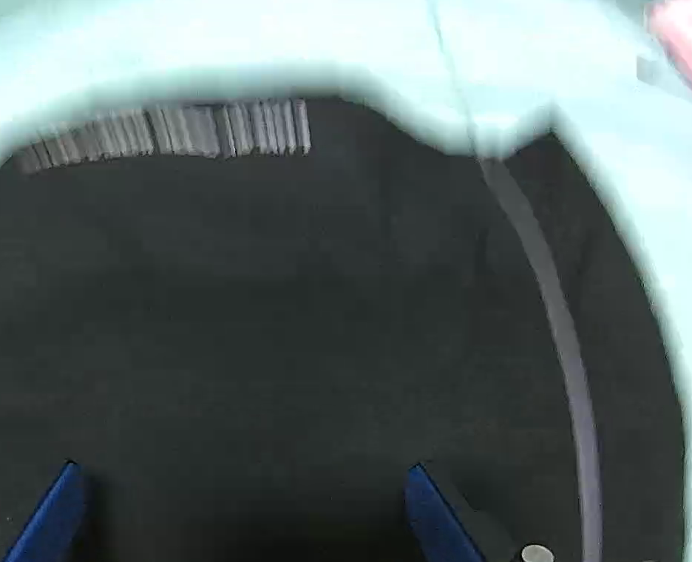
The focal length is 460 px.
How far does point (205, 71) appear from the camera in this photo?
39.1cm

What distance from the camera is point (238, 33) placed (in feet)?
1.464

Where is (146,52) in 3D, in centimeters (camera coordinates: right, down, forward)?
(-20.5, -26.3, 43.0)

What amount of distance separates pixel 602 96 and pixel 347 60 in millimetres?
257

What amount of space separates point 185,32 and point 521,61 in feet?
1.212

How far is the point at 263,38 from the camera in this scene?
1.428 feet

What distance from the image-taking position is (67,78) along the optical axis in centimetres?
40.9

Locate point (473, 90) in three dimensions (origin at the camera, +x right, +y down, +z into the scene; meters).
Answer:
(0.116, -0.165, 0.364)

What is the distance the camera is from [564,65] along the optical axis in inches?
16.37

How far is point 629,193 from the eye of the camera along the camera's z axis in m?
0.290

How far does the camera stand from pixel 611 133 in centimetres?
33.8

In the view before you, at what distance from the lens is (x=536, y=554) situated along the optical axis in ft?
0.239

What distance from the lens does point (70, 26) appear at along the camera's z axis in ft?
1.674

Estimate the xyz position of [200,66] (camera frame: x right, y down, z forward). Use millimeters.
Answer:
(-130, -215, 399)

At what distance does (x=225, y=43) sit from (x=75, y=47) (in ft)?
0.720
